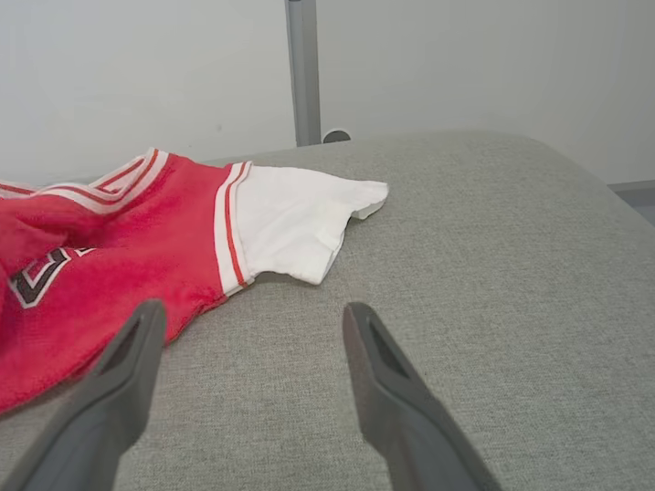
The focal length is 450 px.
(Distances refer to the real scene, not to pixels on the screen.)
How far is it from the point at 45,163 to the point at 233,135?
0.27m

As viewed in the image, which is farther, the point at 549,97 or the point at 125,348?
the point at 549,97

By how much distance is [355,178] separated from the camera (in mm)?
385

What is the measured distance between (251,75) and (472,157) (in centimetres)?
31.0

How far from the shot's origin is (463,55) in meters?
0.68

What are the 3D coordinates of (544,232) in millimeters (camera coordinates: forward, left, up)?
(332, -144, 9)

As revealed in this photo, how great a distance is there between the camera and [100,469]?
0.221 ft

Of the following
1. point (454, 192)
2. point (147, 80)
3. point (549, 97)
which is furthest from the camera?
point (549, 97)

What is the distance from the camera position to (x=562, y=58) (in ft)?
2.35

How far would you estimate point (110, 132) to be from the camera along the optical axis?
573mm

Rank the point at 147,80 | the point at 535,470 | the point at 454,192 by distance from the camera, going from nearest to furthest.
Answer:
the point at 535,470 < the point at 454,192 < the point at 147,80

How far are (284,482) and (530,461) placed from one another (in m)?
0.10

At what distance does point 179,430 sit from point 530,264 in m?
0.23

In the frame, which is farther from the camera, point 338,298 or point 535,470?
point 338,298

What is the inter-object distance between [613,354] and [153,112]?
544 mm

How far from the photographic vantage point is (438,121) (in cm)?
73.8

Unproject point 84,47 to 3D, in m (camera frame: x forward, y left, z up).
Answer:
(0.504, 0.295, 0.244)

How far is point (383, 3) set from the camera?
608 millimetres

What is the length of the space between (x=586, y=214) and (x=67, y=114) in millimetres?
576

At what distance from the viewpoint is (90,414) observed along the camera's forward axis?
70 mm

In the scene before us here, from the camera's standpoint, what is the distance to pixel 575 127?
799 millimetres

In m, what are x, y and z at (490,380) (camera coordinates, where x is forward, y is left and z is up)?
(0.237, -0.077, -0.065)

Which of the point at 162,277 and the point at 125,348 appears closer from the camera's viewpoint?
the point at 125,348
